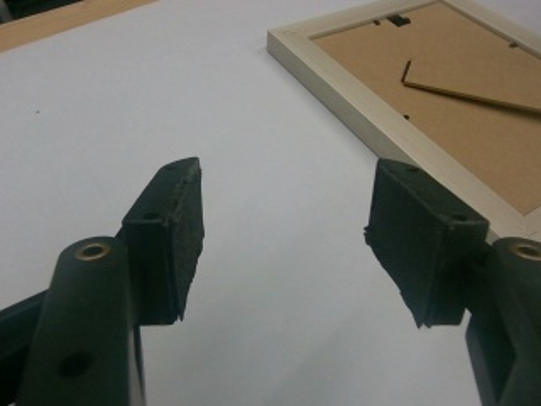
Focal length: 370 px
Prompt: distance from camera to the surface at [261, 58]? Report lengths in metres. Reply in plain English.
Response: Along the camera's viewing axis, the surface at [261, 58] is 0.309 metres out.

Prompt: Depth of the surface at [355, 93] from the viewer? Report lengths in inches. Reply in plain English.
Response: The distance between the lens and the surface at [355, 93] is 10.2 inches.

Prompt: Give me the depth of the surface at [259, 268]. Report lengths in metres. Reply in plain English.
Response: The surface at [259, 268] has a depth from the camera of 0.192 metres.

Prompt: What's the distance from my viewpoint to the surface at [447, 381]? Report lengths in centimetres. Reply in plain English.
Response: The surface at [447, 381] lies at roughly 16.3 centimetres from the camera.

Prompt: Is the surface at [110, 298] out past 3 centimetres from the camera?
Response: yes

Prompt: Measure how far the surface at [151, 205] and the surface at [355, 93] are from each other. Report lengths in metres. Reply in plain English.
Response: The direct distance between the surface at [151, 205] and the surface at [355, 93] works out to 0.211 metres.

